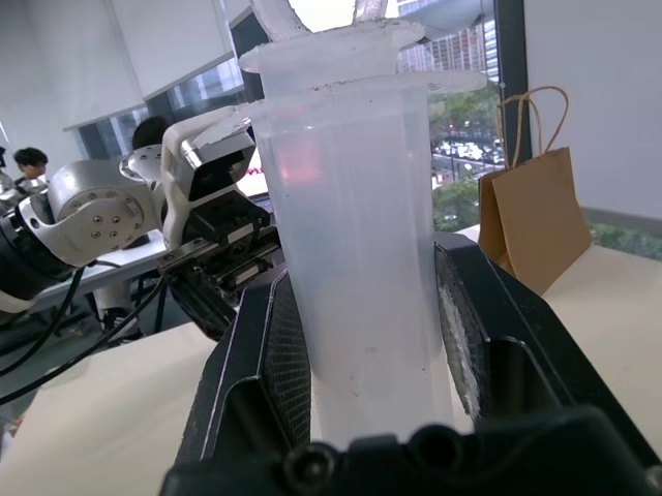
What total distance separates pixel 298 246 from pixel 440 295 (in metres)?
0.032

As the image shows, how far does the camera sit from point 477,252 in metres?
0.081

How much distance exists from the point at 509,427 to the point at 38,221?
0.296 meters

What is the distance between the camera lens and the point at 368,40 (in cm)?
7.3

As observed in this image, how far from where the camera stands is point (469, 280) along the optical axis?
72 mm

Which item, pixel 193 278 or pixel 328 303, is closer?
pixel 328 303

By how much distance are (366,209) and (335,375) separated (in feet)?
0.129

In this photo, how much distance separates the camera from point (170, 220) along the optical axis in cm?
24.4

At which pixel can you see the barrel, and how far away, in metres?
(357, 259), 0.082 metres

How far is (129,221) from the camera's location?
275mm

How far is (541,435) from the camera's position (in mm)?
55

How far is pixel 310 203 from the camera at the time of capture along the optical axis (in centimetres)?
8.0

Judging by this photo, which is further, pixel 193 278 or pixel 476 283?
pixel 193 278

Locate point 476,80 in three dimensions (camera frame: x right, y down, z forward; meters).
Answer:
(0.031, -0.035, 0.084)

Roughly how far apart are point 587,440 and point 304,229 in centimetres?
5.6

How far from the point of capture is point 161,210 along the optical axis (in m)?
0.272

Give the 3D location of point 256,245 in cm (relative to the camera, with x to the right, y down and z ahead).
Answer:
(-4.1, -0.2, 24.1)
